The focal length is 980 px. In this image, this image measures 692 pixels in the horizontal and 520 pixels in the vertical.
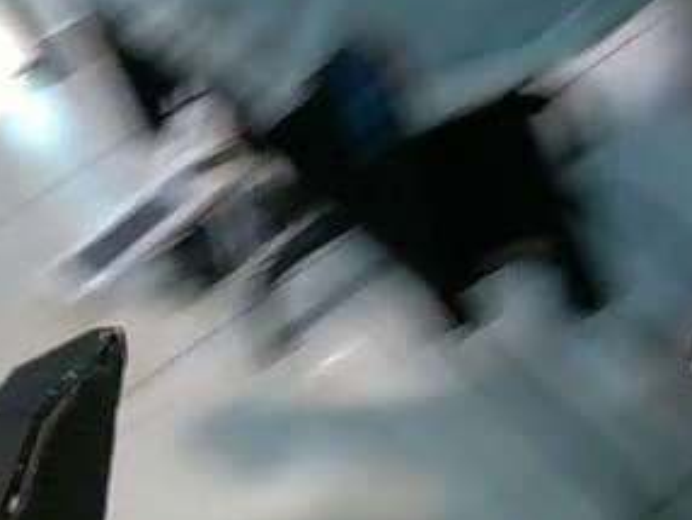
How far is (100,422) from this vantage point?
9.9 centimetres

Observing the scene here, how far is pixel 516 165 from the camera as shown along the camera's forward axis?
78.2cm

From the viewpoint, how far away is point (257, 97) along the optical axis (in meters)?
0.56

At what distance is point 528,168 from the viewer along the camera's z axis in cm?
78.3

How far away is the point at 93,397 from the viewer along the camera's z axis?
0.312 feet

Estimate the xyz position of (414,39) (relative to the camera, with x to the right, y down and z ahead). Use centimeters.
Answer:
(3.5, -11.6, 51.0)

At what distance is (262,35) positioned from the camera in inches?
21.00

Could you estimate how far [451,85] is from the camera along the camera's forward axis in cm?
51.8

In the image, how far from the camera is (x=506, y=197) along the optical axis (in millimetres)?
798

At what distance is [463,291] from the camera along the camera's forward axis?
0.85m
